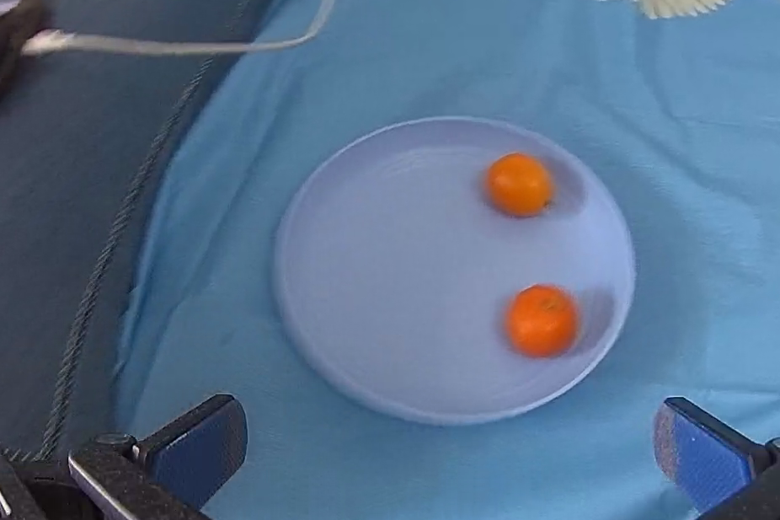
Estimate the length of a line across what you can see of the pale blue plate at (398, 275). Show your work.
True size ≈ 19.3 cm
Edge pixels: (275, 271), (634, 271)
Apparent size = 634 − 275 = 359 px
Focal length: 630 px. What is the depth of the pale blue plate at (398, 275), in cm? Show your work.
Distance = focal length × true size / apparent size = 630 × 19.3 / 359 = 33.9 cm
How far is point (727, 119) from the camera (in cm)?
42.1
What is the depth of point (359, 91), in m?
0.42
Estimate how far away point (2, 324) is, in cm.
22.8
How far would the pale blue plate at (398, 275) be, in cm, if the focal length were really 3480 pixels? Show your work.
Distance = focal length × true size / apparent size = 3480 × 19.3 / 359 = 187.1 cm
